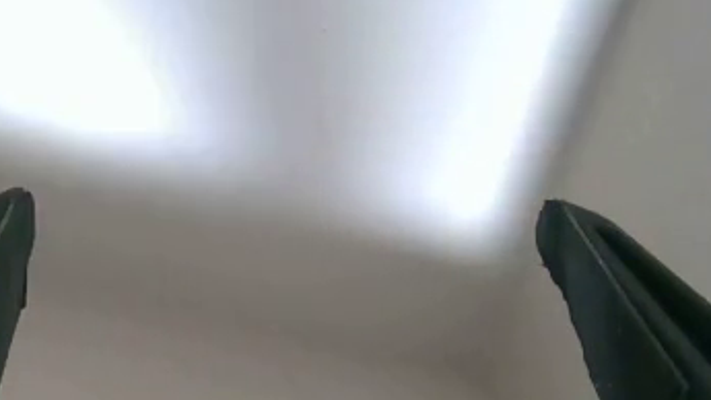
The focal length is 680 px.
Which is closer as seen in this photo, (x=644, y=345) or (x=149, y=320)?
(x=644, y=345)

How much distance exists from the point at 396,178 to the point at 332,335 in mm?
88

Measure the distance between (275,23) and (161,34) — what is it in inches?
2.02

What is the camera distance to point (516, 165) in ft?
1.15

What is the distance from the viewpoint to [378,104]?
0.33m

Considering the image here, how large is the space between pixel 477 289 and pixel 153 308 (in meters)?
0.17

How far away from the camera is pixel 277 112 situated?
317mm

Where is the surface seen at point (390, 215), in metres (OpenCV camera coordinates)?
(0.016, 0.008, 0.345)

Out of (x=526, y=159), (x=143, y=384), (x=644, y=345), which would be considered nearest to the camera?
(x=644, y=345)

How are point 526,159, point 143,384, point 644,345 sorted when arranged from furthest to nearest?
point 526,159 > point 143,384 > point 644,345

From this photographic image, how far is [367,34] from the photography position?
1.049ft

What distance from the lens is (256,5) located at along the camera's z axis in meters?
0.30

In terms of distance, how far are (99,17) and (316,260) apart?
0.508 feet

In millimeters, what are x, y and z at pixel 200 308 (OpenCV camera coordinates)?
(-79, 55, 334)

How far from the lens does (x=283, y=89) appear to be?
315 mm

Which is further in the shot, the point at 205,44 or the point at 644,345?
the point at 205,44

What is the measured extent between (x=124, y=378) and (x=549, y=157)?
8.88 inches

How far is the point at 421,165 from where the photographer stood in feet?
1.12

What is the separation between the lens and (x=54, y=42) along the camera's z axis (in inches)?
11.18

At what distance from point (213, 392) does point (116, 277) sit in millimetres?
83

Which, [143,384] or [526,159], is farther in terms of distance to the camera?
[526,159]

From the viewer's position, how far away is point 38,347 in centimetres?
26.1

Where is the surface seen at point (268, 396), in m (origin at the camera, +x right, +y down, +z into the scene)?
(-0.038, 0.087, 0.290)
